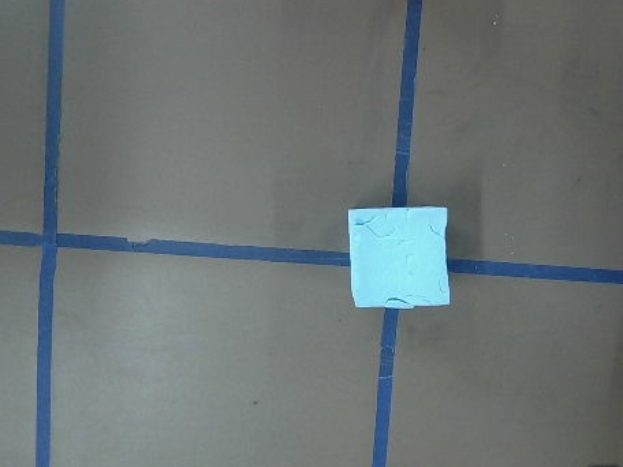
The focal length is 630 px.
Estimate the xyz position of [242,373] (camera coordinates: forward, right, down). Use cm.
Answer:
(45.9, -5.0, 10.2)

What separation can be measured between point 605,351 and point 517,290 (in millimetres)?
80

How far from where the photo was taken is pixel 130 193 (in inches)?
17.81

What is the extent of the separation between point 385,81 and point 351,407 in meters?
0.235

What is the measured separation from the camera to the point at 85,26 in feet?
1.461

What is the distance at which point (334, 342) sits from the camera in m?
0.454

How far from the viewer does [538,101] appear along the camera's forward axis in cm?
43.4

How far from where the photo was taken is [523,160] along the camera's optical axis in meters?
0.438

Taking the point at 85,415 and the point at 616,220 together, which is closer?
the point at 616,220

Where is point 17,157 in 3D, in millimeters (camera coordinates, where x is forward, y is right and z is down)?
(454, -205, -53)

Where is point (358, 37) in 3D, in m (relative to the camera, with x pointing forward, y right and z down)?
(0.437, 0.033, -0.135)

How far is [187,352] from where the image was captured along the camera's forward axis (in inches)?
18.09

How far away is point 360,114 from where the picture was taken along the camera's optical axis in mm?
441

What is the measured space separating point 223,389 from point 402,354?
0.435 ft

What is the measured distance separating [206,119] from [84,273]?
0.141m

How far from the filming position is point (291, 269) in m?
0.452

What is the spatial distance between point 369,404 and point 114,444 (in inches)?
7.46

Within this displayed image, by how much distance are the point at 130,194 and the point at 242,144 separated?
0.284 ft

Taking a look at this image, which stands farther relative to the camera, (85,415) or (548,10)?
(85,415)

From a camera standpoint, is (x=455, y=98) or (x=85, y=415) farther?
(x=85, y=415)

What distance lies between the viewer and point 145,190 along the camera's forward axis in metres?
0.452
